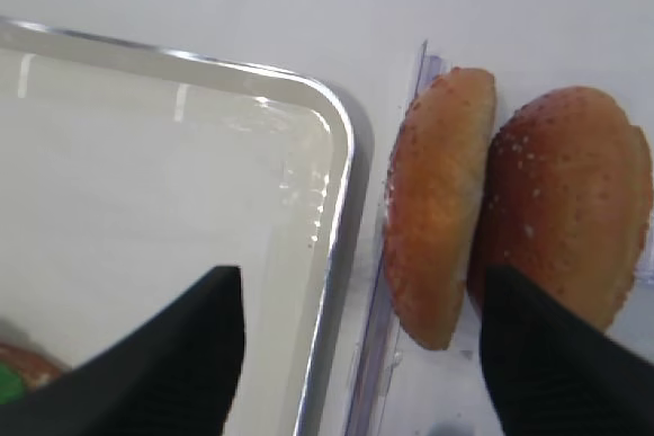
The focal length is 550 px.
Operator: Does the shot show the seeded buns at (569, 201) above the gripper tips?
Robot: yes
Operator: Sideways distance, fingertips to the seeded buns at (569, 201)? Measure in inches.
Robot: right: 2.2
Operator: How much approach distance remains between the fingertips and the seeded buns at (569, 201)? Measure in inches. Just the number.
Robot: 1.2
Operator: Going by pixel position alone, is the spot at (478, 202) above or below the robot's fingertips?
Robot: above
